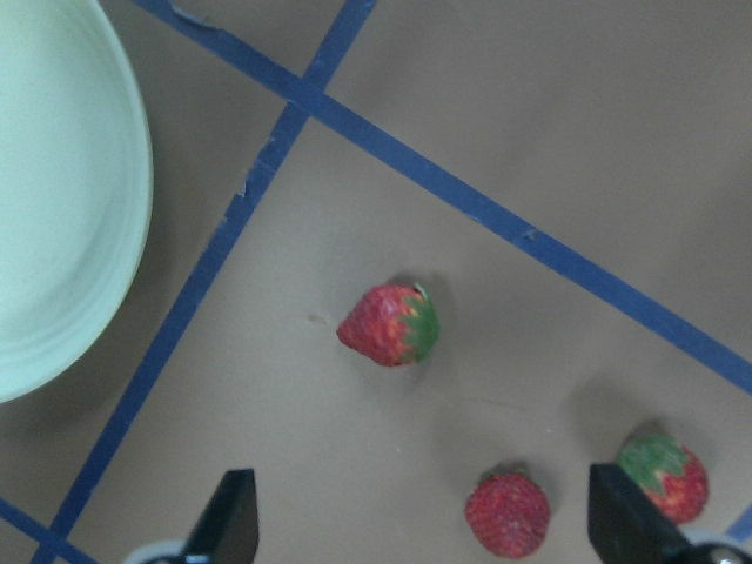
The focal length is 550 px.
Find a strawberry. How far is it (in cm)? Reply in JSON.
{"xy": [390, 328], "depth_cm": 19.1}
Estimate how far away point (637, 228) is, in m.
0.20
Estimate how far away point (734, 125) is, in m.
0.19
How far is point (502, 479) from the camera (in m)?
0.21
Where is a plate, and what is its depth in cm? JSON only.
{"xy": [74, 129], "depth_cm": 21.0}
